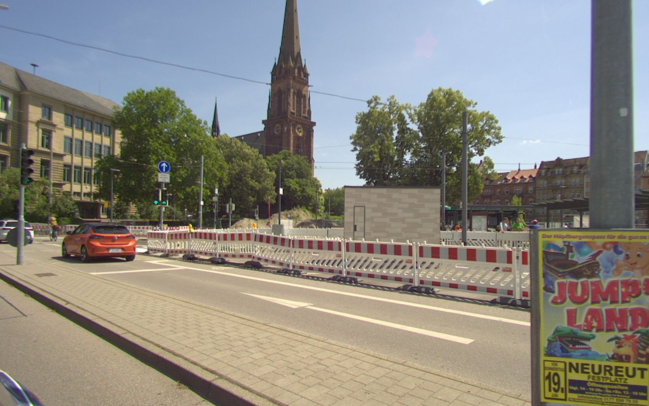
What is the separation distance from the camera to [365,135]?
58956 mm

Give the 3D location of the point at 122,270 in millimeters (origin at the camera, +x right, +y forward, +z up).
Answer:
(-6176, 11721, -2014)

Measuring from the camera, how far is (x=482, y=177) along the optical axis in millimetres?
54352

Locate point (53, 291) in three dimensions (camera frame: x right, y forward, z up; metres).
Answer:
(-5.12, 7.26, -1.62)

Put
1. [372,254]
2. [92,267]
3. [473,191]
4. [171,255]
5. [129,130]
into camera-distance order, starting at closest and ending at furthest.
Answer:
[372,254] → [92,267] → [171,255] → [473,191] → [129,130]

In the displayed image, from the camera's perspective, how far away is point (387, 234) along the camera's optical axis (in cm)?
1457

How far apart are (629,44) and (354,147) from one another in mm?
58648

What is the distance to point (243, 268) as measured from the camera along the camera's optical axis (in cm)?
1308

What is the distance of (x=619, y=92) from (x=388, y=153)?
52187 millimetres

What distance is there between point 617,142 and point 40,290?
904 cm

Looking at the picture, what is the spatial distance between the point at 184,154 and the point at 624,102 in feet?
197

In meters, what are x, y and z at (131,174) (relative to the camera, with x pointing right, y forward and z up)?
(-27.01, 54.09, 3.80)

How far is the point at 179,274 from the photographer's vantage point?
1073 cm

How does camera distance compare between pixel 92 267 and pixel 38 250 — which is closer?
pixel 92 267

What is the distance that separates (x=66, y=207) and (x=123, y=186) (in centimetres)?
698

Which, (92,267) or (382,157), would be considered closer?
(92,267)

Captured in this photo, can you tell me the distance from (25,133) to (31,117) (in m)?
2.40

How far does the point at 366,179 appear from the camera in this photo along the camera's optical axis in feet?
190

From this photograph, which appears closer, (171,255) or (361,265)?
(361,265)

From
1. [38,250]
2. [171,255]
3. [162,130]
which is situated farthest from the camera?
[162,130]

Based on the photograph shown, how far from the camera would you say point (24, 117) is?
56529 millimetres

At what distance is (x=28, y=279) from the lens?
874cm

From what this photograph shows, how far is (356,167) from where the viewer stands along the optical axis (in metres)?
55.9
